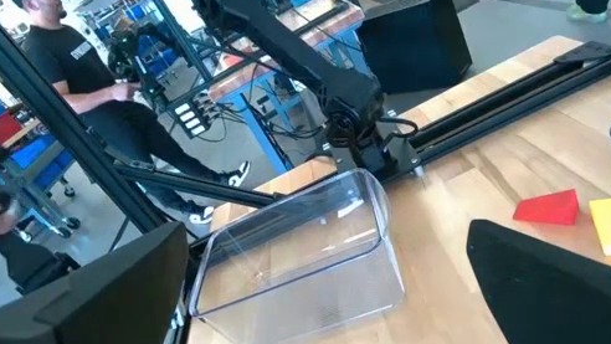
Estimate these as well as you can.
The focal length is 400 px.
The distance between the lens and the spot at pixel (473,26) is 318.2 cm.
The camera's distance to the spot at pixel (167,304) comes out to 9.1 cm.
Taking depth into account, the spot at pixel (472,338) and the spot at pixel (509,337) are 32.9 cm apart.
